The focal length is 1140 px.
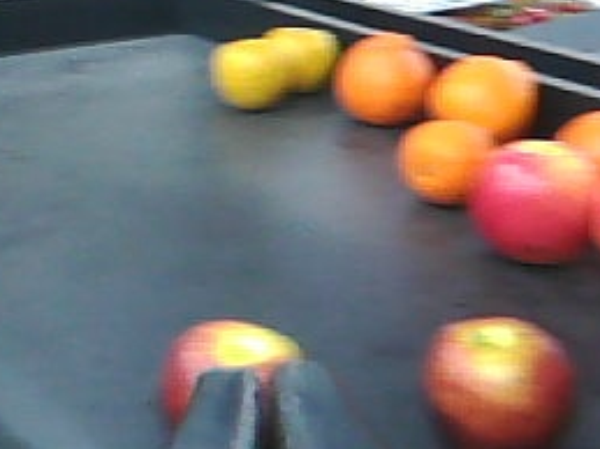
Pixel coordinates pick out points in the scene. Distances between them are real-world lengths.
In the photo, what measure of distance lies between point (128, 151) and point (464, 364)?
570 millimetres

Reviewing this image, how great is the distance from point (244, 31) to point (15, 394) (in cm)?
97.0

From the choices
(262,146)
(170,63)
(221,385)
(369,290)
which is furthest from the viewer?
(170,63)

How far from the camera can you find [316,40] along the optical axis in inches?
50.19

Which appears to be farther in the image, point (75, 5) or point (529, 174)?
point (75, 5)

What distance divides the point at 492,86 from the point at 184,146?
0.981 feet

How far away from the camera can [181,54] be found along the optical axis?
56.40 inches

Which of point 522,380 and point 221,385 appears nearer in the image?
point 221,385

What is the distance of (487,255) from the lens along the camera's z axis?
0.888 metres

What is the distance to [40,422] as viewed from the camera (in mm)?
516

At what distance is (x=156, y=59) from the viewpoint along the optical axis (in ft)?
4.642

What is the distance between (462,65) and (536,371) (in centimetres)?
57.9

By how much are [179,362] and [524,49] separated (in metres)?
0.801

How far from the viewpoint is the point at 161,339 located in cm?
73.5

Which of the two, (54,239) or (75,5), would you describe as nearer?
(54,239)

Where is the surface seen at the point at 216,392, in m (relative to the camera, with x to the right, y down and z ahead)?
(-0.008, 0.016, 0.112)

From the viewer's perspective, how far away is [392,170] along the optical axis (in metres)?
1.068

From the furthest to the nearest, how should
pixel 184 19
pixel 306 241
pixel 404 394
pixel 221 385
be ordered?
pixel 184 19 → pixel 306 241 → pixel 404 394 → pixel 221 385

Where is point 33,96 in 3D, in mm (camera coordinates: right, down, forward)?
(-290, -140, 1230)

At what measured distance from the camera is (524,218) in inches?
33.08

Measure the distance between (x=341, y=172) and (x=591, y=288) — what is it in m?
0.289

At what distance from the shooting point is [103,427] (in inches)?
25.10

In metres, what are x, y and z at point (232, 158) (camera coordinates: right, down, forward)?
(-0.064, -0.062, 1.073)
